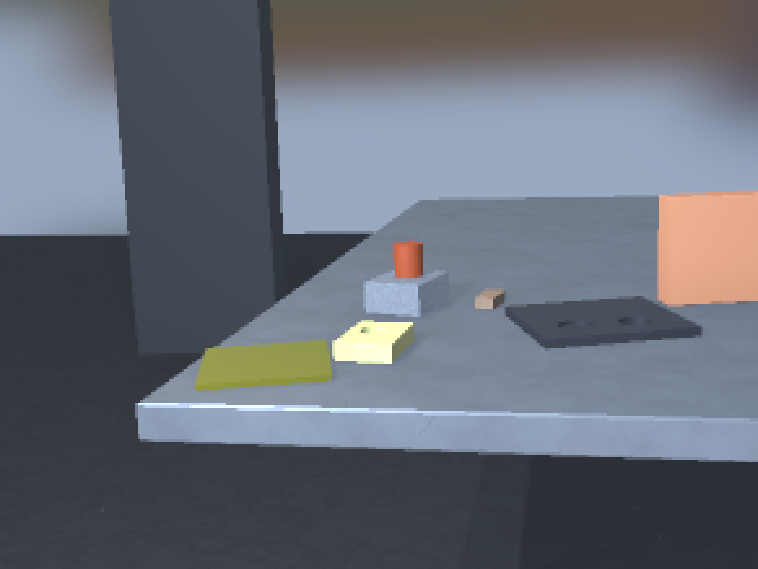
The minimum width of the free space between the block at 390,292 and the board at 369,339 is 3.3in.
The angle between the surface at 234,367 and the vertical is 90 deg.
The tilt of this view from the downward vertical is 78 deg.
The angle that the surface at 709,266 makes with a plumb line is 0 deg.
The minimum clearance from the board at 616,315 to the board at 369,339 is 4.0in.
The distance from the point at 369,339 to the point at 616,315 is 9.4in.
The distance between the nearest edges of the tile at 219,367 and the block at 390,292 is 4.8in.
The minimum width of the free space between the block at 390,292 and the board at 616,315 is 3.1in.
